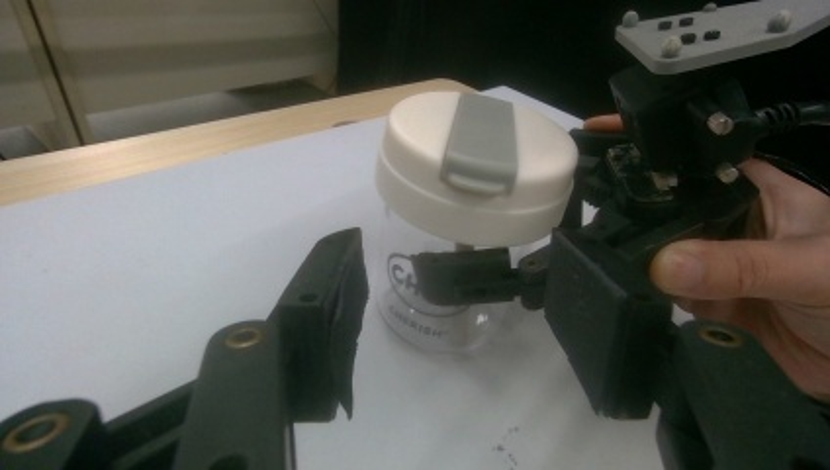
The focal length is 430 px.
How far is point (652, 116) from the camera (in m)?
0.144
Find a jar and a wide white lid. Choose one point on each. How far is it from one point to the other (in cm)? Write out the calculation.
Jar: at (476, 157), depth ≈ 14.6 cm
Wide white lid: at (486, 212), depth ≈ 15.2 cm
Difference in the image plane ≈ 1.9 cm
Depth difference = 15.2 - 14.6 = 0.6 cm
Distance = sqrt(difference in the image plane^2 + depth difference^2) = sqrt(1.9^2 + 0.6^2) = 2.0 cm
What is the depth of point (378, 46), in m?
1.313
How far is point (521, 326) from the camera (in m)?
0.248
